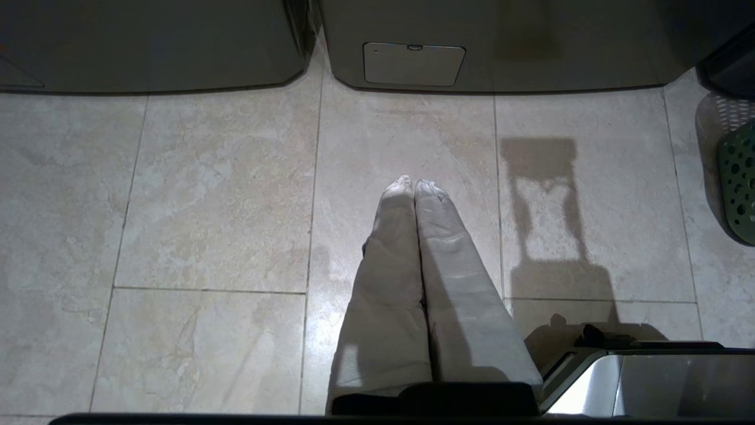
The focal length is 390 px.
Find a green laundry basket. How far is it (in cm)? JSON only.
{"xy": [738, 142], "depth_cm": 65.8}
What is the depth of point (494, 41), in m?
0.589
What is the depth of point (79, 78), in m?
0.674
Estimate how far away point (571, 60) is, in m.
0.640
